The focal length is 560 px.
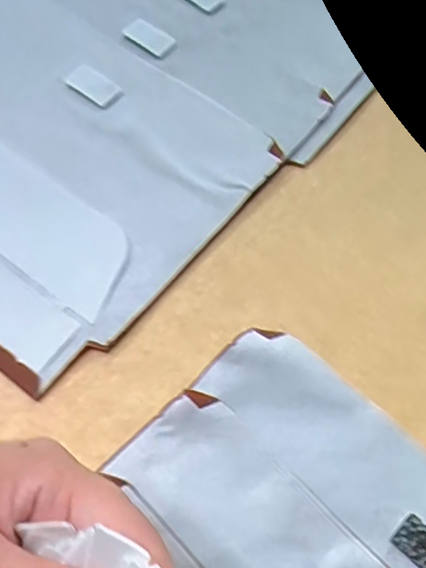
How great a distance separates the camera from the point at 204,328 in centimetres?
28.6

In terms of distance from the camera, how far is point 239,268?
0.995 ft

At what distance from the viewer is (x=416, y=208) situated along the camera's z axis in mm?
320

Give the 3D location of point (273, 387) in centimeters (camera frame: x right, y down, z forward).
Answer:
(2.9, 5.0, 26.4)

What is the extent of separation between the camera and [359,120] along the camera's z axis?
358 mm

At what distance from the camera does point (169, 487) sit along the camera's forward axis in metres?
0.245

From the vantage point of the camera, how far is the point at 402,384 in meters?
0.266

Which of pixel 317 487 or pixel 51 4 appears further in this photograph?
pixel 51 4

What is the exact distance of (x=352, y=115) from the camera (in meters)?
0.359

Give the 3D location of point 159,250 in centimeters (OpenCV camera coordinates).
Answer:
(-2.8, -1.7, 30.1)

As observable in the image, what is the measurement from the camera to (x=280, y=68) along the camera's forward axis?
37.7 centimetres

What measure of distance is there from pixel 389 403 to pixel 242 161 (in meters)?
0.162

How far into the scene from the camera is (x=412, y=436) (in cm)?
25.2

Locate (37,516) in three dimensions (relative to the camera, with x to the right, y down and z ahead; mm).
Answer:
(-54, 72, 169)

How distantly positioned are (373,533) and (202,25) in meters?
0.338

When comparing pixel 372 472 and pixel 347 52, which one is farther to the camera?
pixel 347 52

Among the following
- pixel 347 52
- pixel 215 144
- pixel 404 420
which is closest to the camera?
pixel 404 420

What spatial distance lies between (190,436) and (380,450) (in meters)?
0.089

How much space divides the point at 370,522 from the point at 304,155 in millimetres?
210

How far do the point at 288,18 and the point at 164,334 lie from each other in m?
0.253

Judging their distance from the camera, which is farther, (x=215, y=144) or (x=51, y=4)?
(x=51, y=4)

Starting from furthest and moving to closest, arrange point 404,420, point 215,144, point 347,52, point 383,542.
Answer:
point 347,52 > point 215,144 > point 404,420 > point 383,542

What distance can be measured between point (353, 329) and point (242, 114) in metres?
0.159
